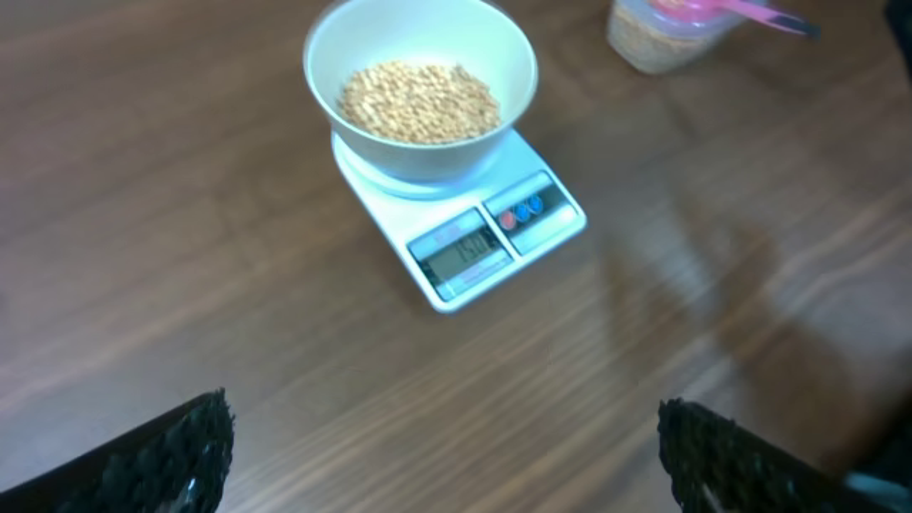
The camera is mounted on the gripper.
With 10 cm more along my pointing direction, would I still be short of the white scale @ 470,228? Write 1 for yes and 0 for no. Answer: 1
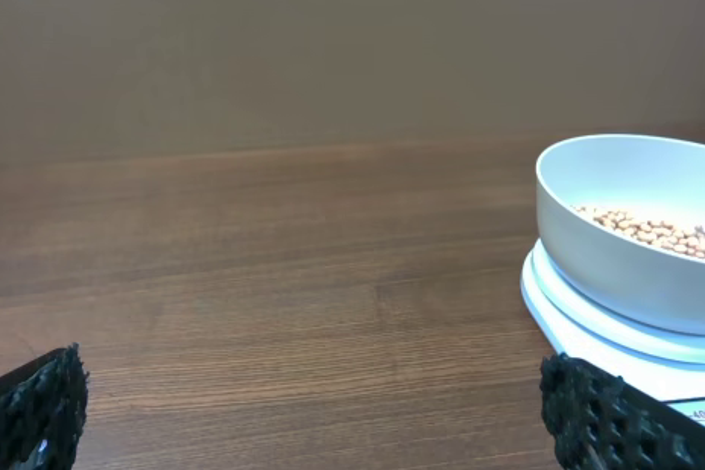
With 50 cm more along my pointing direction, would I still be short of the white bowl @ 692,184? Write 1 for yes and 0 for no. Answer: 0
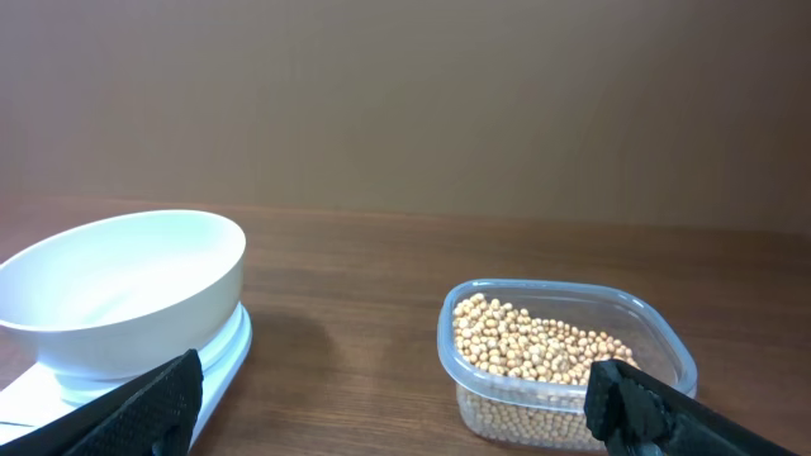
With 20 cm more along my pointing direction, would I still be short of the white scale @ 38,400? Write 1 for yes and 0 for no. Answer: 0
